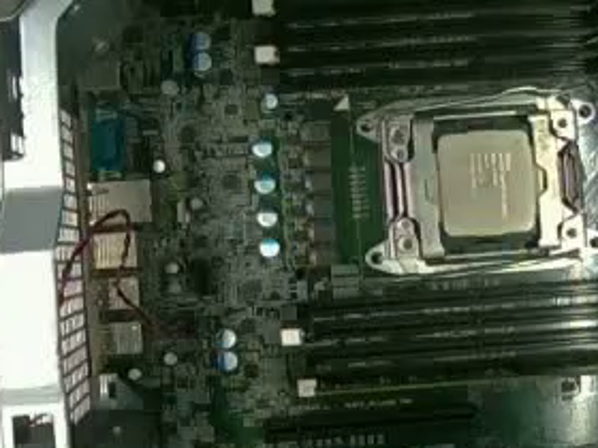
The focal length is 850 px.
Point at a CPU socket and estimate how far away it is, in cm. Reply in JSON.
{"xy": [483, 188], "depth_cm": 35.2}
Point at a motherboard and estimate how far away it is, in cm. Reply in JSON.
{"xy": [449, 257], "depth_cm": 35.3}
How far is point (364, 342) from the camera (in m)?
0.35
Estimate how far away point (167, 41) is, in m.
0.36
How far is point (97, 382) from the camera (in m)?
0.32
